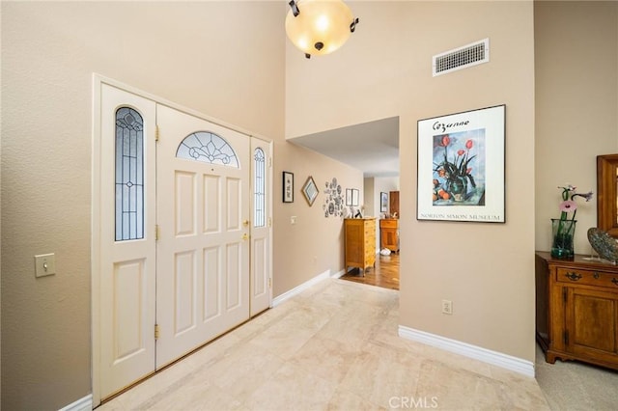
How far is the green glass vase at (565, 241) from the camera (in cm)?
187.7
